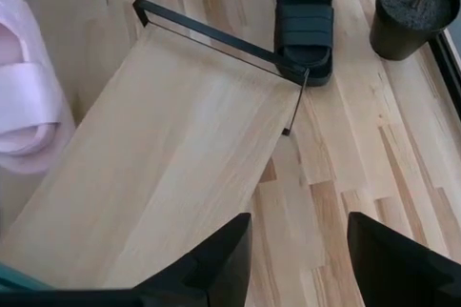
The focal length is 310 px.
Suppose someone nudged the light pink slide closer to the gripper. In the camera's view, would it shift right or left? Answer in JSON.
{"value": "right"}
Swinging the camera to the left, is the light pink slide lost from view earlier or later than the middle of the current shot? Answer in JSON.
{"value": "later"}
